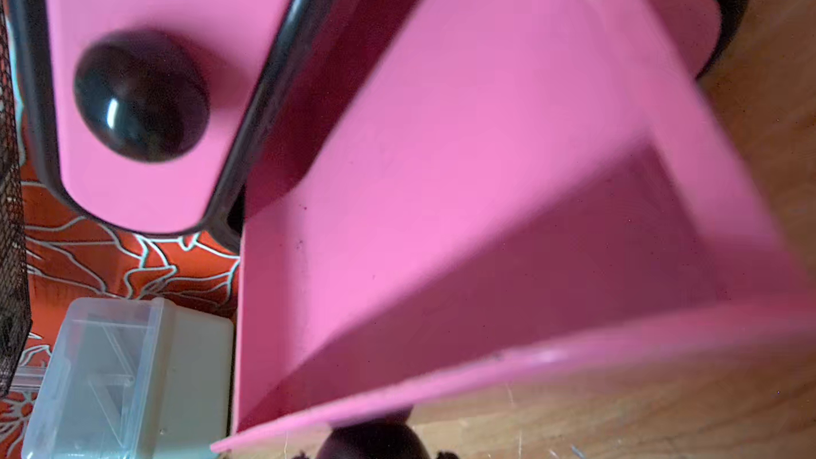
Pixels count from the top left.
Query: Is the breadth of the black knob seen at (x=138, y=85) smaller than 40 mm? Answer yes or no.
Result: yes
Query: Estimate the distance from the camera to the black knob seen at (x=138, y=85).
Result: 92 mm
